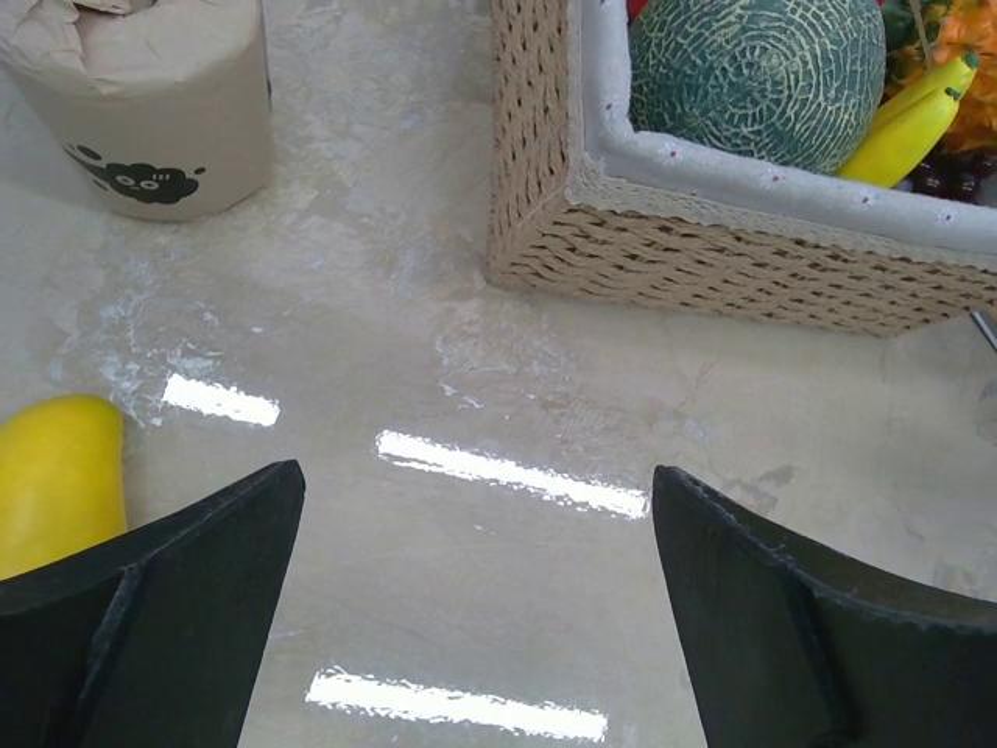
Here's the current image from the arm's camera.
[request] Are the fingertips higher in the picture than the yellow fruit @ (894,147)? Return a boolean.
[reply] false
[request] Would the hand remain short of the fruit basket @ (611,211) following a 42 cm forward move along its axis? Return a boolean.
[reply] false
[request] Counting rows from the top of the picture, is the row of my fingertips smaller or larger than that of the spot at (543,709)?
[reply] smaller
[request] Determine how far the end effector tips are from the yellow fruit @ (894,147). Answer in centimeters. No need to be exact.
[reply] 26 cm
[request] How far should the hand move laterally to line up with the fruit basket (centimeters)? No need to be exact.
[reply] right by 6 cm
